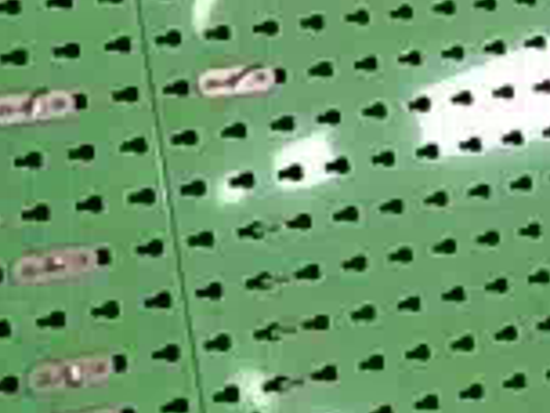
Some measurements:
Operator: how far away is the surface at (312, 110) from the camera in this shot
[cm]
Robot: 79.0 cm, roughly.
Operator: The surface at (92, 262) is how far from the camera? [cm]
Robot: About 73.0 cm.
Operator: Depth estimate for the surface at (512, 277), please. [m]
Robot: Somewhere near 0.835 m.
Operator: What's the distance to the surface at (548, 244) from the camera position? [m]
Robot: Around 0.847 m.
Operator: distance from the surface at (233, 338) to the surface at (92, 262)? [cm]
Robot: Close to 15.3 cm.
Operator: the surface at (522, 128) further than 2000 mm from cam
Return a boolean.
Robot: False
